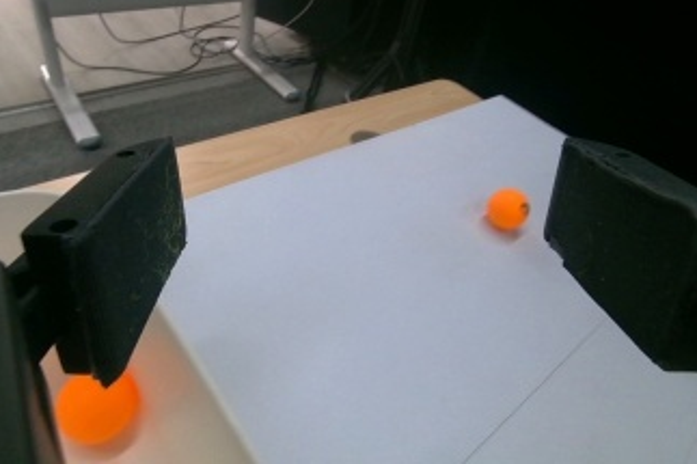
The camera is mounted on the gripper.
Prompt: What distance is the orange ball seen at (510, 203) from the camera at (inches)?
Response: 17.5

Prompt: Width of the orange ball seen at (510, 203) please. Measure in inches.
Response: 1.6

